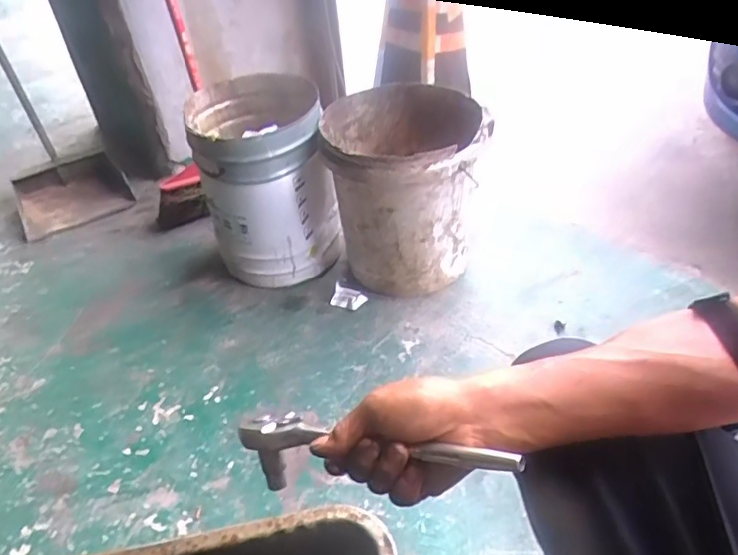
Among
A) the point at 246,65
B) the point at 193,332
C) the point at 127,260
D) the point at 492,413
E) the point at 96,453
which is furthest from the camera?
the point at 246,65

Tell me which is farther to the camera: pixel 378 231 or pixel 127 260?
pixel 127 260

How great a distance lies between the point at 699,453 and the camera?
38.8 centimetres

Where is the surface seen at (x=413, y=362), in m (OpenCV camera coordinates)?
(0.077, 0.148, 0.994)

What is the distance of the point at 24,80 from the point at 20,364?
3.867 ft

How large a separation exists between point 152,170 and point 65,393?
0.63 meters

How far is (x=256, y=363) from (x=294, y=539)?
0.38m

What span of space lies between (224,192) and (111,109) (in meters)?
0.57

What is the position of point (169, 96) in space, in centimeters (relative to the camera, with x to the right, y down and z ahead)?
(-46.2, -41.8, 132.1)

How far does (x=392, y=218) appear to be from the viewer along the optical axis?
0.96 m

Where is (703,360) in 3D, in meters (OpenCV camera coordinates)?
(0.213, 0.053, 0.364)

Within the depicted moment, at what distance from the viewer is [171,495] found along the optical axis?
0.84m

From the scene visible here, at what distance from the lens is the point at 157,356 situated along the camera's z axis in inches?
40.34

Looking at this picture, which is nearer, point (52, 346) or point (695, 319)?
point (695, 319)

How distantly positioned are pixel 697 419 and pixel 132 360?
916mm

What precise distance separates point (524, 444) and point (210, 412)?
66.7cm

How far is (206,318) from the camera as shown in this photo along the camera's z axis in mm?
1071

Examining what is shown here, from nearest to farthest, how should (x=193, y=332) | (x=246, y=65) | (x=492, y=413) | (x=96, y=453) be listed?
(x=492, y=413) → (x=96, y=453) → (x=193, y=332) → (x=246, y=65)

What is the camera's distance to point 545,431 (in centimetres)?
37.7

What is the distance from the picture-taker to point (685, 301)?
1.11 meters

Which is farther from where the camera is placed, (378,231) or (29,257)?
(29,257)

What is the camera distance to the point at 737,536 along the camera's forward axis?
1.219 feet

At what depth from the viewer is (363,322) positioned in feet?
3.46
